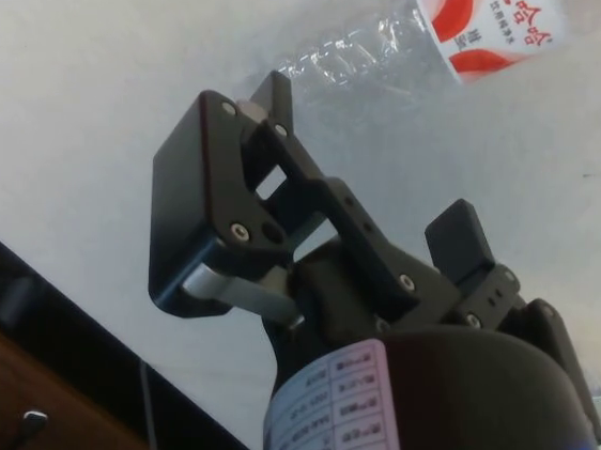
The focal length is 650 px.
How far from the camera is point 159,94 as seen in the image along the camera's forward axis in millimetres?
410

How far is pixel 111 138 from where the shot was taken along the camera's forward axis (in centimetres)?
44.4

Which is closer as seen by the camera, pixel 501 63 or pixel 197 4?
pixel 501 63

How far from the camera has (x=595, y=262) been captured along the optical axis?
1.493ft

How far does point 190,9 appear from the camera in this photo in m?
0.36

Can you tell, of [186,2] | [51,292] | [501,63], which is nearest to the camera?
[501,63]

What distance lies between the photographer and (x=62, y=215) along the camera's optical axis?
1.678 ft

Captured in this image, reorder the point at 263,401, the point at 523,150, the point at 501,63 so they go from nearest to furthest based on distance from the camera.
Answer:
1. the point at 501,63
2. the point at 523,150
3. the point at 263,401

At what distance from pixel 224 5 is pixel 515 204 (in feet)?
0.73

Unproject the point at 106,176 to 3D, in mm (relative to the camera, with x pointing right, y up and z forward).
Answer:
(-141, 35, 472)

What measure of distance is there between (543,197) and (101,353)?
22.05 inches

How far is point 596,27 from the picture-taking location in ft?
1.11

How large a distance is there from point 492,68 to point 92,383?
69.9cm

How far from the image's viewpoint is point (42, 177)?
1.588 ft

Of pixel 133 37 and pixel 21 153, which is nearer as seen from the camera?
pixel 133 37

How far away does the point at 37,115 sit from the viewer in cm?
44.0

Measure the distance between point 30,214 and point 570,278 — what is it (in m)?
0.41

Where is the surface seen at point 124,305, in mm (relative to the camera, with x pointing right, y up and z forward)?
(-161, -73, 592)

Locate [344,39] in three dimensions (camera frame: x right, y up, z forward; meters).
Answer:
(0.024, 0.102, 0.363)

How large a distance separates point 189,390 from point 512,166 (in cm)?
43.6

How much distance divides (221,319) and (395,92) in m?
0.29

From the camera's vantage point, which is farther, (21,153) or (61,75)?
(21,153)

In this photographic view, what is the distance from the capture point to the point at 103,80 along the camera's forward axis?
410 millimetres
